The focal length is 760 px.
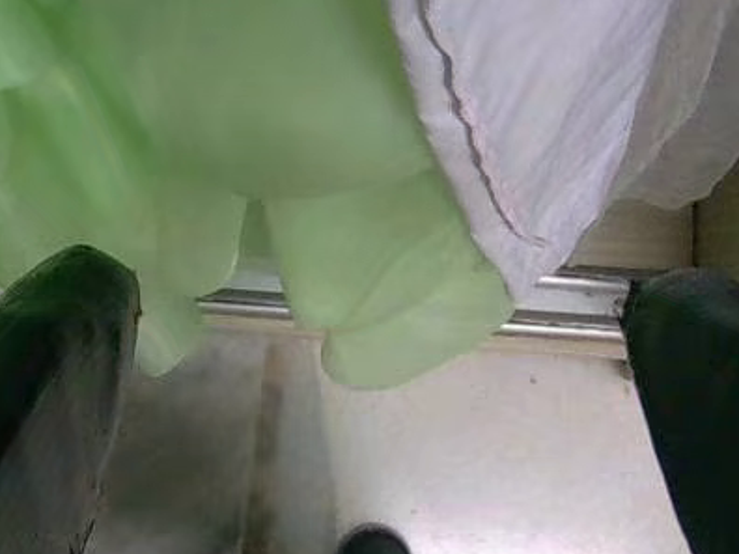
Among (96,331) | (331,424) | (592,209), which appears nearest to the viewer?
(96,331)

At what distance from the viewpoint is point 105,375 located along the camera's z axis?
0.084 meters

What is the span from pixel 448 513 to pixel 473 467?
0.144 ft

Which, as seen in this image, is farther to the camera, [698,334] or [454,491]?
[454,491]

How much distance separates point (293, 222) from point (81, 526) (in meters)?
0.142

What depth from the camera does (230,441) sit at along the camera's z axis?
621 millimetres

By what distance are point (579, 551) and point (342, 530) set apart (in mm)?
196

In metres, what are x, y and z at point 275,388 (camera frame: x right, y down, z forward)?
(-0.079, 0.093, 0.628)

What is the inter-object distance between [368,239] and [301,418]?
0.424 metres

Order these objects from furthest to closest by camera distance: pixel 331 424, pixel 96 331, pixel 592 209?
pixel 331 424, pixel 592 209, pixel 96 331

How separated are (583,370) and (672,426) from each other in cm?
57.7

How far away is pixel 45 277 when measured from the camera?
3.32 inches

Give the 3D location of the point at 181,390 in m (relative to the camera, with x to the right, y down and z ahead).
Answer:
(-0.157, 0.095, 0.625)

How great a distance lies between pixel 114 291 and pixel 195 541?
1.926 ft

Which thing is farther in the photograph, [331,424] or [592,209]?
[331,424]

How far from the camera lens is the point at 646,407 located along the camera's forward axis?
3.90 inches

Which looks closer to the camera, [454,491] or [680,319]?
[680,319]

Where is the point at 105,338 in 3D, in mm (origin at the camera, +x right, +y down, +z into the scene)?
(-29, 7, 82)

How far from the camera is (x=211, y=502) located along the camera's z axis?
24.64 inches

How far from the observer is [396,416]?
2.073 ft

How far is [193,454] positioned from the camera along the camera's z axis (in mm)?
619

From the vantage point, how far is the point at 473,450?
0.635m

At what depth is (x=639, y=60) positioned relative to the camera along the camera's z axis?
187 mm
